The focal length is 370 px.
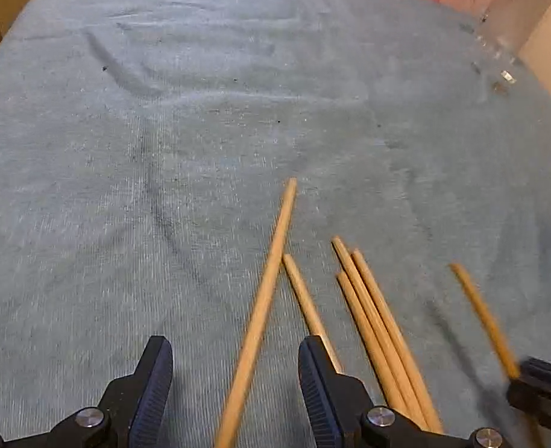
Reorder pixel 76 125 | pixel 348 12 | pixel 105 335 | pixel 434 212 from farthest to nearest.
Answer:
pixel 348 12
pixel 434 212
pixel 76 125
pixel 105 335

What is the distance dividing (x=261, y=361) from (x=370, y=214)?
0.107 metres

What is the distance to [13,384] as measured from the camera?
0.119 meters

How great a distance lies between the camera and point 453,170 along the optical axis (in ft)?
0.839

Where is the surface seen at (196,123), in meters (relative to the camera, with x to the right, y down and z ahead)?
(-0.047, -0.062, 0.219)

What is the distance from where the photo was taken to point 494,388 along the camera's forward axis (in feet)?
0.567

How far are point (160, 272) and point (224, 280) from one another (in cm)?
3.0

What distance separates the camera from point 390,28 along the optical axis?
368 millimetres

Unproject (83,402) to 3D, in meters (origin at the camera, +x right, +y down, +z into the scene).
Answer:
(-0.079, 0.074, 0.125)

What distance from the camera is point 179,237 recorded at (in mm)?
176

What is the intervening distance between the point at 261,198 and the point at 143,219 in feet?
0.209

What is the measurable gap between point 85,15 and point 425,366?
1.232 ft

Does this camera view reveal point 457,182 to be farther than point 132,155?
Yes

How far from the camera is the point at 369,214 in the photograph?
0.697 feet

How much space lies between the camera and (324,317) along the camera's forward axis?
0.567ft

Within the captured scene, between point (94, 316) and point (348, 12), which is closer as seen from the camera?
point (94, 316)

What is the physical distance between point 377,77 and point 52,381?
0.317 meters

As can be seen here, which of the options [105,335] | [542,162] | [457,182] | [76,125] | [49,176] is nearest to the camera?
[105,335]

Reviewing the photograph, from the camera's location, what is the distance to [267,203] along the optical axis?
0.199 meters

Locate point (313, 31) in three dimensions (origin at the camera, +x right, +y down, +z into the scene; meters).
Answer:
(0.039, -0.181, 0.315)

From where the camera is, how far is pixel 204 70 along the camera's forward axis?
248 millimetres

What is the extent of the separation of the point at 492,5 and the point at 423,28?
0.524 ft

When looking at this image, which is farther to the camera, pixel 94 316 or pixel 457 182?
pixel 457 182
